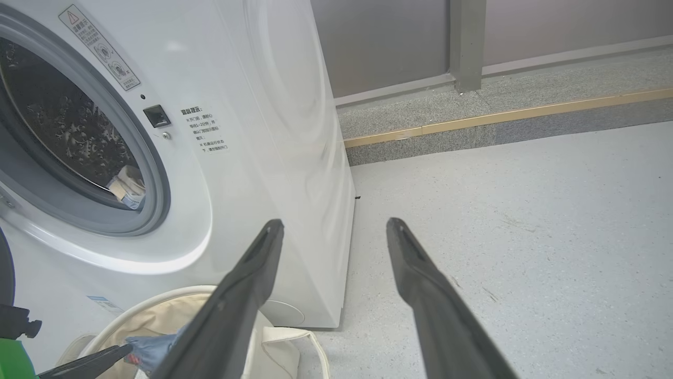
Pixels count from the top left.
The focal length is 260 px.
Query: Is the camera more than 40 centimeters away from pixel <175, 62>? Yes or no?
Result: No
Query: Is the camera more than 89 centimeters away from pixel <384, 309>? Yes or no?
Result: No
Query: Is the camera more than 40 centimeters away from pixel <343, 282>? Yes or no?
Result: Yes
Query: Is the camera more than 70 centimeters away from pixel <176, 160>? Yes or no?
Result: No
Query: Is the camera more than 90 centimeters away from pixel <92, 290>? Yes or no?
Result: No
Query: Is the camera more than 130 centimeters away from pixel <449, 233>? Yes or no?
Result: No
